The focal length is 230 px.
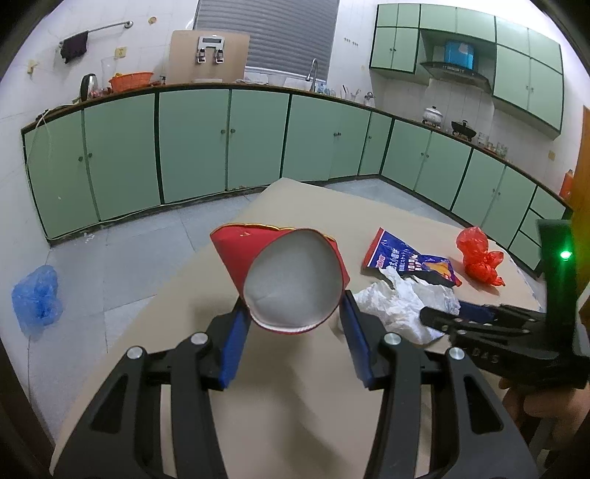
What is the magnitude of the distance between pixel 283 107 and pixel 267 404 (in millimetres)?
1591

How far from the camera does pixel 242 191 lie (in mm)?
1556

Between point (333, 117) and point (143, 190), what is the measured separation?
1.477 m

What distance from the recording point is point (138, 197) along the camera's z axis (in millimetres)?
1090

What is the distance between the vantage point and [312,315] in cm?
11.0

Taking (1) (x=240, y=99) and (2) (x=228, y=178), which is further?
(2) (x=228, y=178)

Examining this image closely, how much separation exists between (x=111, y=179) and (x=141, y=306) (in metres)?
0.771

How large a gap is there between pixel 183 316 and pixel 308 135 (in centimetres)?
166.6

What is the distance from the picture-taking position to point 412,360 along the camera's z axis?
0.066m

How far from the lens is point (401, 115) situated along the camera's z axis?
2.391m

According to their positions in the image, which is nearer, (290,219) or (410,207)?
(290,219)

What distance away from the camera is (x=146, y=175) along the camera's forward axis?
1058 mm

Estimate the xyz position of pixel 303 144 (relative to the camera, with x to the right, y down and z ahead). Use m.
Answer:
(0.055, -0.735, 1.610)

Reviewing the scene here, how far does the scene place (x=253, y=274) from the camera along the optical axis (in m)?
0.106

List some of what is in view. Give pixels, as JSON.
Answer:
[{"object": "blue plastic bag", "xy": [35, 299]}]

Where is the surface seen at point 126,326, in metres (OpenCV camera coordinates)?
(-0.619, 0.308, 0.611)

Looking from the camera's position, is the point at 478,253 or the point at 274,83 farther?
the point at 274,83

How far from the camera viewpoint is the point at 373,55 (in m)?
1.972
